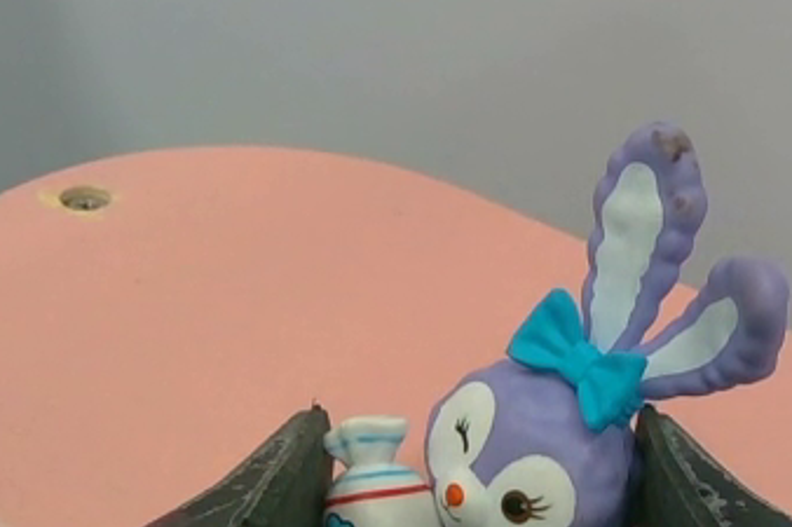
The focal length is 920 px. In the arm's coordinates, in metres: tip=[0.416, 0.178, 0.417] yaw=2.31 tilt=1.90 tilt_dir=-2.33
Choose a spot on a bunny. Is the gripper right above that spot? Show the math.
Bunny: pixel (549, 493)
Going straight down, the gripper lands at: (490, 434)
Error right in the picture ≈ 0.006 m
Error up in the picture ≈ -0.024 m
Picture right, in the arm's axes = (cos(yaw), sin(yaw)) = (cos(2.31), sin(2.31)) = (-0.674, 0.739)
Picture up, in the arm's axes = (-sin(yaw), cos(yaw)) = (-0.739, -0.674)
Move = error right × picture right + error up × picture up = 0.006 × (-0.674, 0.739) + (-0.024) × (-0.739, -0.674) = (0.014, 0.021) m
Target = tip + move = (0.416, 0.178) + (0.014, 0.021) = (0.430, 0.199) m
Length of the move = √(0.014² + 0.021²) = 0.025 m
Lined up (within 0.02 m)? 0.025 ≥ 0.02, so no
